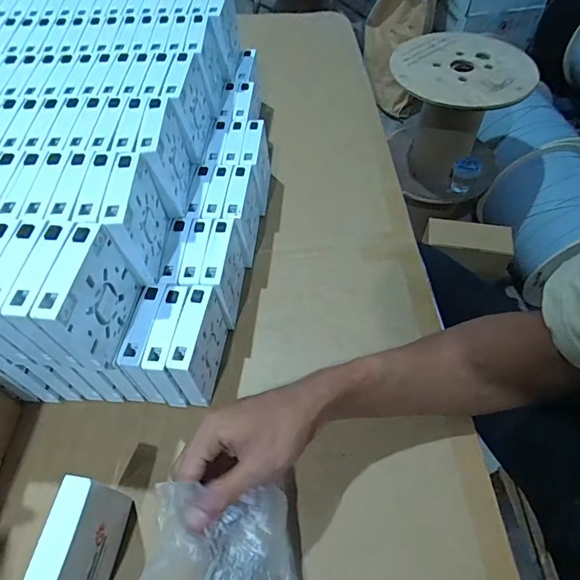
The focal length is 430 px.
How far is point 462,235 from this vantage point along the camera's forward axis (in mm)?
1115

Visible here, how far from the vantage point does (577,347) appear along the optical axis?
0.35 meters

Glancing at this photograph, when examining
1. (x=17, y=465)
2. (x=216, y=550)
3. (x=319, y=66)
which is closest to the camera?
(x=216, y=550)

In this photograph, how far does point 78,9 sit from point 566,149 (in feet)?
4.16

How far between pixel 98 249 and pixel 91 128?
14.7 cm

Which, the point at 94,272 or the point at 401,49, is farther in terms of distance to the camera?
the point at 401,49

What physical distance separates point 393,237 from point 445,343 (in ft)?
0.64

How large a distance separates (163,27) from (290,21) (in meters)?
0.44

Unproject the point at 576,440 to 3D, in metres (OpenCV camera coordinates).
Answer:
(0.341, 0.179, 0.510)

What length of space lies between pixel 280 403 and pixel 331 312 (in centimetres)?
17.7

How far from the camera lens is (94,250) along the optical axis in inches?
12.84

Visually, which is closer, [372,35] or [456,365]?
[456,365]

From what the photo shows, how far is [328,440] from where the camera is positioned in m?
0.39

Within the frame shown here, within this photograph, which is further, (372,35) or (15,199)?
(372,35)

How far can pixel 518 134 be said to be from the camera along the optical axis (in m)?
1.30

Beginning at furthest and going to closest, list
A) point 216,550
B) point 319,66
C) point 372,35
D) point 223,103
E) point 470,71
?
1. point 372,35
2. point 470,71
3. point 319,66
4. point 223,103
5. point 216,550

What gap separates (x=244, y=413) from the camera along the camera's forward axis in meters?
0.32

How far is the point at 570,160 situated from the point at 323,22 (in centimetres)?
83.3

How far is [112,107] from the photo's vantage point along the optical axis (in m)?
0.42

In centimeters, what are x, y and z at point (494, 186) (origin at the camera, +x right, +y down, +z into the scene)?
(58.8, -29.7, 123.1)

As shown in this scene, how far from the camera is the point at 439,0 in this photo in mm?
1654

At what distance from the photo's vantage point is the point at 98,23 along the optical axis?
51.5 centimetres

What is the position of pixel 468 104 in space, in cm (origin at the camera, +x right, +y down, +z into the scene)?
(40.1, -41.7, 96.2)
